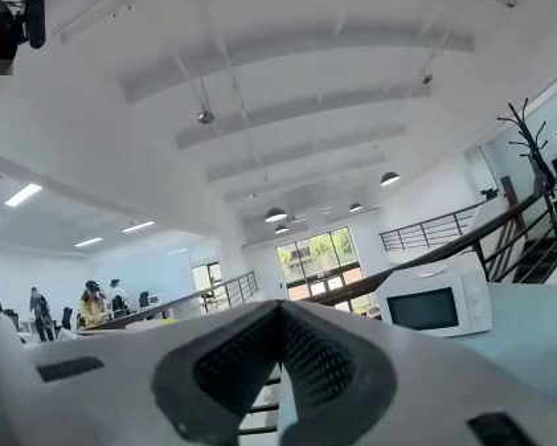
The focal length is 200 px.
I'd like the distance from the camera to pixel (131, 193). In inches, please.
roughly 82.9 inches
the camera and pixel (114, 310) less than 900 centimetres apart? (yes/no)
yes
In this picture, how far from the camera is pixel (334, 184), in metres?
roughly 6.748 metres
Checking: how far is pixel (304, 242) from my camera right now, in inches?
roughly 282.0 inches
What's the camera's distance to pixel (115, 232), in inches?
roughly 188.6 inches
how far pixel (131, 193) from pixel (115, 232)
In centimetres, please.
roughly 392.7 centimetres
